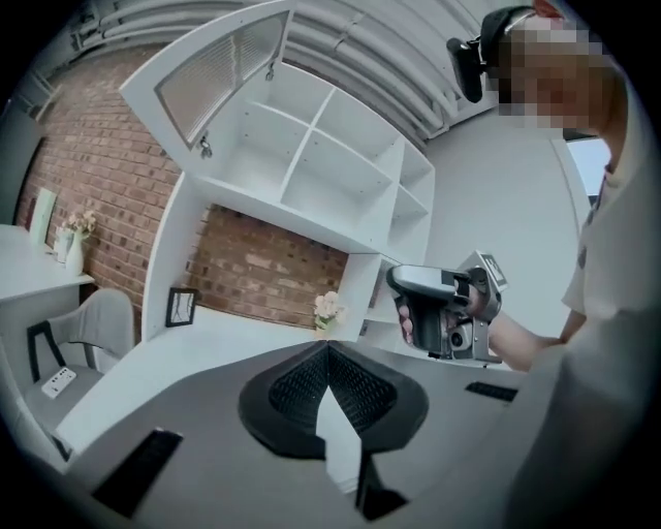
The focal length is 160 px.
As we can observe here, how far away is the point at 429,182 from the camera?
2.500ft

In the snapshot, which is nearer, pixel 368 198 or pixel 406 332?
pixel 406 332

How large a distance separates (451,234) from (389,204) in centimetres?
63.4

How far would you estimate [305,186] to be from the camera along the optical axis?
2.237 feet

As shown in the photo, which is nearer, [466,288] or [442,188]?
[466,288]

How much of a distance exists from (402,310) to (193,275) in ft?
2.60

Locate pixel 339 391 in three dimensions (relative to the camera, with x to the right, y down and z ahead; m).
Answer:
(0.007, 0.086, 0.088)

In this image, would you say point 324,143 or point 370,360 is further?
point 324,143

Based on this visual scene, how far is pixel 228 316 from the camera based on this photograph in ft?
1.88

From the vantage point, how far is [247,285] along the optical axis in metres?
0.67

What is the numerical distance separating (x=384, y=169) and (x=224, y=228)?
81.3 cm

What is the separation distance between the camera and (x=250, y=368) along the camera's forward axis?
0.07 m

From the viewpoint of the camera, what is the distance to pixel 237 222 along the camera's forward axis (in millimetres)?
633

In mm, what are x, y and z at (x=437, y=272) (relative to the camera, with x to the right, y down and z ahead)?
(126, 9, 160)

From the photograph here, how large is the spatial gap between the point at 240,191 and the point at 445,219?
122.0cm

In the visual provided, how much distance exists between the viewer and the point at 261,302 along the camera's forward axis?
0.70 meters

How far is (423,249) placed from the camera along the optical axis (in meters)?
0.71
